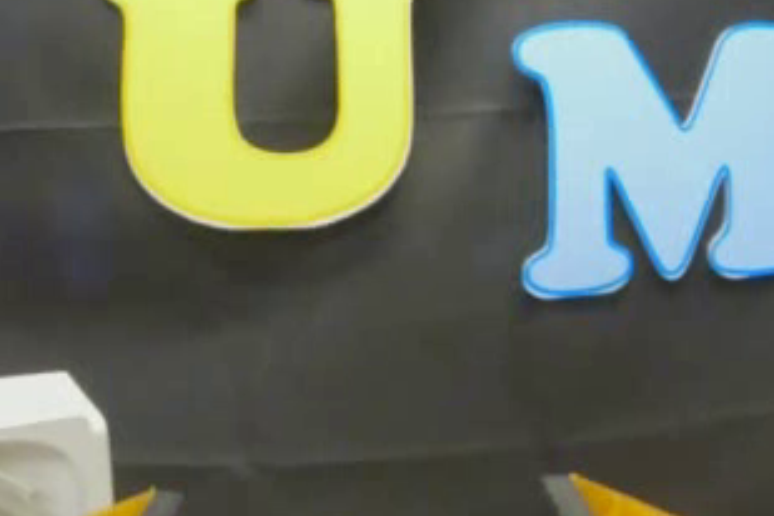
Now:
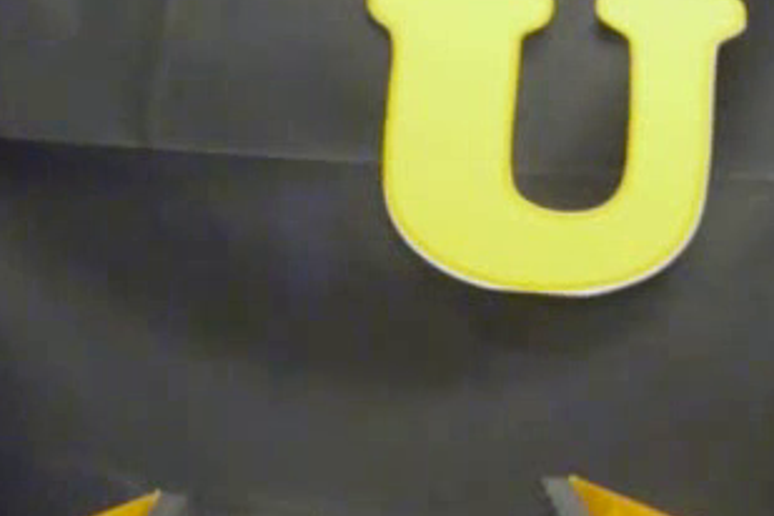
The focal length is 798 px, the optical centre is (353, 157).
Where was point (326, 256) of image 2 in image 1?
[79, 214]
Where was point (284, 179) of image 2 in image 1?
[36, 147]
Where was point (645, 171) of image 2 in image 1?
[356, 112]
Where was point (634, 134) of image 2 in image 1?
[344, 80]
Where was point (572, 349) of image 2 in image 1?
[314, 279]
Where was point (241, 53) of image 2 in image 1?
out of view
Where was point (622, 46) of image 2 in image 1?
[327, 4]
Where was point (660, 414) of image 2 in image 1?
[402, 331]
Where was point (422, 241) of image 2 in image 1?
[162, 191]
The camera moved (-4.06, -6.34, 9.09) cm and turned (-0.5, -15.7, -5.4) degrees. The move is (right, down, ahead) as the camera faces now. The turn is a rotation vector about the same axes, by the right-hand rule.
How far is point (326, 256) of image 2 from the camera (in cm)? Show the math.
Match in image 1: (79, 214)
Lens distortion: too large to triangulate
Depth ≈ 76.8 cm
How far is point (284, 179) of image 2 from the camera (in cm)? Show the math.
Match in image 1: (36, 147)
Lens distortion: too large to triangulate
Depth ≈ 78.6 cm
